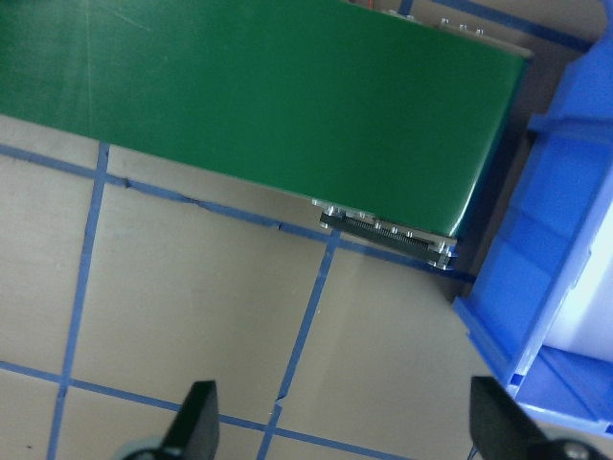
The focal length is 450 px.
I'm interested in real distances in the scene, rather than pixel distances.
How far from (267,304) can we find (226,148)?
0.616 feet

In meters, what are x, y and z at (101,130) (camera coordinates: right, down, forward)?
(-0.163, -0.078, 0.349)

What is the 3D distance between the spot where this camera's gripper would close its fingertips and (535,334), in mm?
231

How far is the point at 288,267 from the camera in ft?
1.51

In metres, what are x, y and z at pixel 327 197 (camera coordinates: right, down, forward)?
(0.015, -0.026, 0.364)

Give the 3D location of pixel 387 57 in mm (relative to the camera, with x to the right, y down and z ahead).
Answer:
(59, -129, 334)

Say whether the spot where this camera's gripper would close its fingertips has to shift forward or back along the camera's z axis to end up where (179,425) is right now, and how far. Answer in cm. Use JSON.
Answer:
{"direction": "back", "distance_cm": 4.2}

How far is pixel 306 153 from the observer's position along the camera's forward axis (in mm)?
354

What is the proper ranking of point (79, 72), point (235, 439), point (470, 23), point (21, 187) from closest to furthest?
1. point (79, 72)
2. point (470, 23)
3. point (21, 187)
4. point (235, 439)

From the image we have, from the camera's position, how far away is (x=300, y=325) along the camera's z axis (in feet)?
1.57

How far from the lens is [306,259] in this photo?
457 millimetres

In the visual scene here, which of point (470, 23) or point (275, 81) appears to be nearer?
point (275, 81)

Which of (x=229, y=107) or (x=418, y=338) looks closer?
(x=229, y=107)

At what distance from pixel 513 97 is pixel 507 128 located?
3.16 inches

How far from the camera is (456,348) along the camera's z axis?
48.6 centimetres

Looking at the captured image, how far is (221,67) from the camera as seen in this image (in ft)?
1.10

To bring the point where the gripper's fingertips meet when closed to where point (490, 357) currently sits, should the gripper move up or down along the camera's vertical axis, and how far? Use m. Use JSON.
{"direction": "down", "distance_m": 0.049}

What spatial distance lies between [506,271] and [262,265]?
23.3cm

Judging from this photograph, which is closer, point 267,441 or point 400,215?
point 400,215

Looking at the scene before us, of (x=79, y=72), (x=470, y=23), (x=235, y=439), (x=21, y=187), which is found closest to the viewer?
(x=79, y=72)

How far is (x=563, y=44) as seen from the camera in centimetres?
40.0

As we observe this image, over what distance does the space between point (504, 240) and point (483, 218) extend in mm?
31

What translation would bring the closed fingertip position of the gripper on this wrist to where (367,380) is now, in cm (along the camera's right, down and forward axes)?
(5.4, 11.1, 33.8)

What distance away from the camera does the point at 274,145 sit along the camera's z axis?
0.35m

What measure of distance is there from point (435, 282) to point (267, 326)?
0.18 m

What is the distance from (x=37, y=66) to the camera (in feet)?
1.10

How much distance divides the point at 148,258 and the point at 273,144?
0.20 metres
